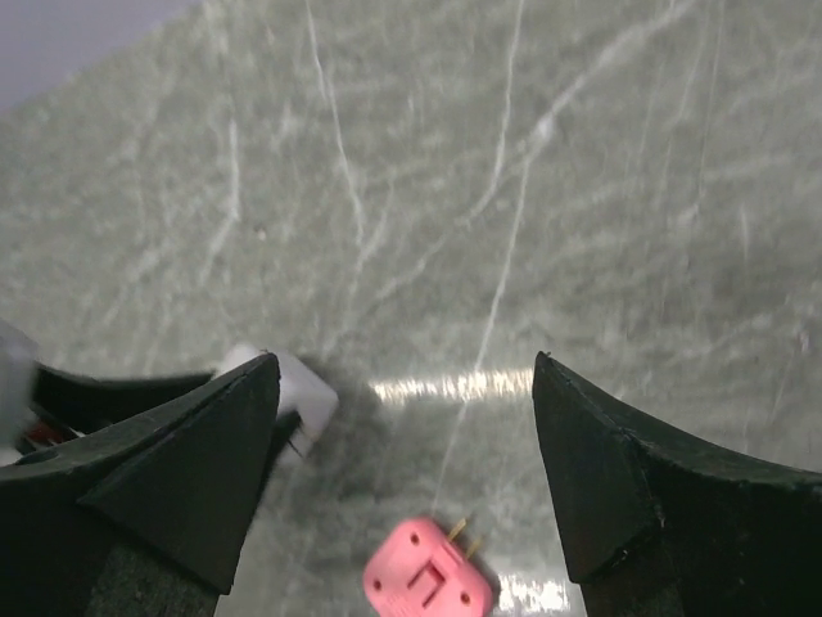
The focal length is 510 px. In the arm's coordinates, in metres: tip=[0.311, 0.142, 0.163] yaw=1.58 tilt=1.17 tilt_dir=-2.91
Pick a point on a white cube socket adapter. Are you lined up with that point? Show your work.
White cube socket adapter: at (306, 395)
Spot straight below the gripper: (541, 399)
Error right in the picture ≈ -0.135 m
Error up in the picture ≈ 0.003 m
Picture right, in the arm's axes = (cos(yaw), sin(yaw)) = (cos(1.58), sin(1.58)) = (-0.009, 1.000)
Picture up, in the arm's axes = (-sin(yaw), cos(yaw)) = (-1.000, -0.009)
Move = error right · picture right + error up · picture up = -0.135 · (-0.009, 1.000) + 0.003 · (-1.000, -0.009) = (-0.002, -0.135) m
Target = tip + move = (0.311, 0.142) + (-0.002, -0.135) = (0.309, 0.007) m
Length of the move = √((-0.002)² + (-0.135)²) = 0.135 m
Lined up (within 0.02 m)? 0.135 ≥ 0.02, so no
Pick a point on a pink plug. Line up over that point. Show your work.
Pink plug: at (418, 575)
Spot straight below the gripper: (541, 399)
Error right in the picture ≈ -0.069 m
Error up in the picture ≈ -0.095 m
Picture right, in the arm's axes = (cos(yaw), sin(yaw)) = (cos(1.58), sin(1.58)) = (-0.009, 1.000)
Picture up, in the arm's axes = (-sin(yaw), cos(yaw)) = (-1.000, -0.009)
Move = error right · picture right + error up · picture up = -0.069 · (-0.009, 1.000) + (-0.095) · (-1.000, -0.009) = (0.096, -0.068) m
Target = tip + move = (0.311, 0.142) + (0.096, -0.068) = (0.407, 0.074) m
Length of the move = √(0.096² + (-0.068)²) = 0.118 m
Lined up before moving (within 0.02 m)? 0.118 ≥ 0.02, so no
